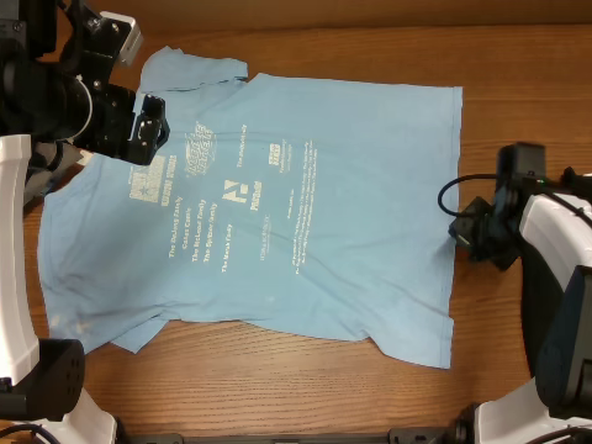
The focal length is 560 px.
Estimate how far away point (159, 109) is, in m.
0.538
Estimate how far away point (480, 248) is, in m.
0.824
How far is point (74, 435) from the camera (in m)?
0.572
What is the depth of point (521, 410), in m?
0.579
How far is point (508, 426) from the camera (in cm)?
60.4
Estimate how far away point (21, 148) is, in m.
0.394
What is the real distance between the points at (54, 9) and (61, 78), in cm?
5.6
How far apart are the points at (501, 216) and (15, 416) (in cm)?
57.2
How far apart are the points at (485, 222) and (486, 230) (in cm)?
1.5
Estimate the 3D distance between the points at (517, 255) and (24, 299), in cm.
68.0
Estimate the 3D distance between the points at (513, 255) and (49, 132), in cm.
65.8
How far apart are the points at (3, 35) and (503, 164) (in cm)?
62.3
